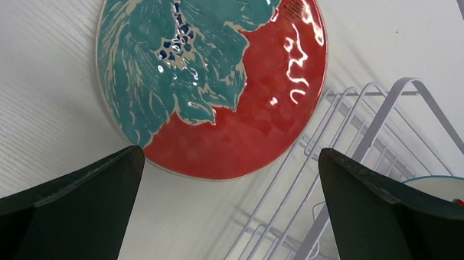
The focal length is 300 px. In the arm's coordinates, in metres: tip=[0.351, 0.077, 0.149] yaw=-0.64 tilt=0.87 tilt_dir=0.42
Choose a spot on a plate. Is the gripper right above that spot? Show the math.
Plate: at (211, 42)
Spot straight below the gripper: (165, 118)
Offset right in the image: about 0.044 m
Offset up in the image: about 0.065 m
Image right, in the arm's axes = (cos(yaw), sin(yaw)) = (cos(-0.64), sin(-0.64)) = (0.802, -0.597)
Image up, in the arm's axes = (-sin(yaw), cos(yaw)) = (0.597, 0.802)
Move = offset right * image right + offset up * image up = 0.044 * (0.802, -0.597) + 0.065 * (0.597, 0.802) = (0.074, 0.026) m
Target = tip + move = (0.351, 0.077) + (0.074, 0.026) = (0.425, 0.103) m
Distance to move = sqrt(0.074^2 + 0.026^2) = 0.078 m
Lined up (within 0.02 m)? 0.078 >= 0.02, so no
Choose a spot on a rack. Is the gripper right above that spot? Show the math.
Rack: at (283, 254)
Spot straight below the gripper: (165, 118)
Offset right in the image: about 0.141 m
Offset up in the image: about -0.177 m
Image right, in the arm's axes = (cos(yaw), sin(yaw)) = (cos(-0.64), sin(-0.64)) = (0.802, -0.597)
Image up, in the arm's axes = (-sin(yaw), cos(yaw)) = (0.597, 0.802)
Move = offset right * image right + offset up * image up = 0.141 * (0.802, -0.597) + (-0.177) * (0.597, 0.802) = (0.007, -0.226) m
Target = tip + move = (0.351, 0.077) + (0.007, -0.226) = (0.358, -0.149) m
Distance to move = sqrt(0.007^2 + (-0.226)^2) = 0.226 m
Lined up (within 0.02 m)? 0.226 >= 0.02, so no
